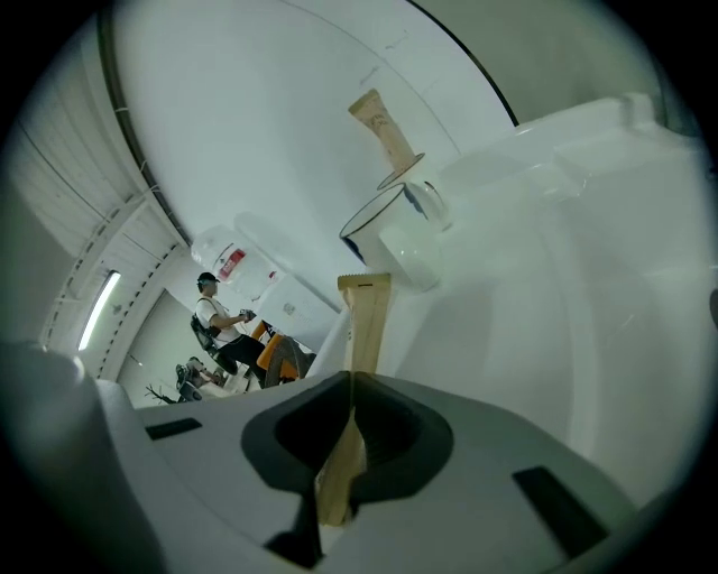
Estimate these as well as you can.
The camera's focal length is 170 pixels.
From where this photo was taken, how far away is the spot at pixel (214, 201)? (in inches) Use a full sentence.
Measured from the camera, the spot at pixel (214, 201) is 27.8 inches away.
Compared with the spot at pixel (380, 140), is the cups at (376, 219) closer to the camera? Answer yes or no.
Yes.
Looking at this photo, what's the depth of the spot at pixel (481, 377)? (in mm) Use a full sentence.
The z-distance from the camera to the spot at pixel (481, 377) is 81 millimeters.
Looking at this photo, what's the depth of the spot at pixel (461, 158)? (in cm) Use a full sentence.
From the viewpoint of this photo, the spot at pixel (461, 158) is 19.3 centimeters away.
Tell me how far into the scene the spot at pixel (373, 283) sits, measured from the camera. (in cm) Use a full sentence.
The distance from the camera to the spot at pixel (373, 283) is 11.6 centimeters.
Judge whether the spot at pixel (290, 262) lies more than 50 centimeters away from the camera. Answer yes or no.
Yes.
